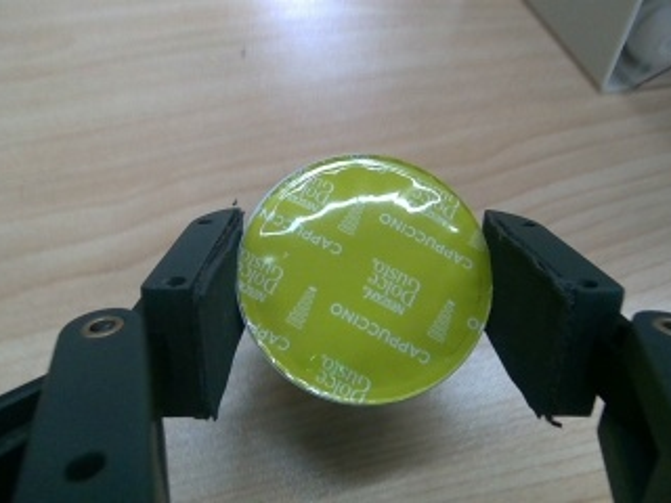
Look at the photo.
Find the distance between the green-lidded coffee capsule at (365,277) and the camera. Answer: Around 3.4 in.
Depth check: which is nearer the camera, point (179,175) or point (363,298)? Answer: Point (363,298).
Point (179,359) from the green-lidded coffee capsule at (365,277), distance? Answer: Around 1.4 in.
